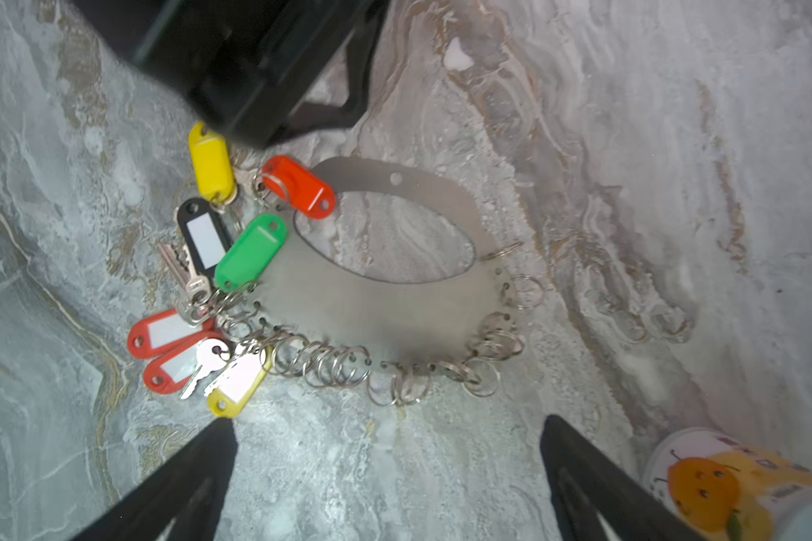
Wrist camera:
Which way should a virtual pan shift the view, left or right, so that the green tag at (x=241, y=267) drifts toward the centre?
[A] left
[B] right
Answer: [A]
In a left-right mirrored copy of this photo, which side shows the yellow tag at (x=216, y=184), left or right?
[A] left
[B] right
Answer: [B]
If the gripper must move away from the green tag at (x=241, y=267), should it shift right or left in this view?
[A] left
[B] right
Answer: [B]
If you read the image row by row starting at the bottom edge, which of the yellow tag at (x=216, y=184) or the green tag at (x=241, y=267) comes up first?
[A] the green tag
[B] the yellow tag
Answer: [A]
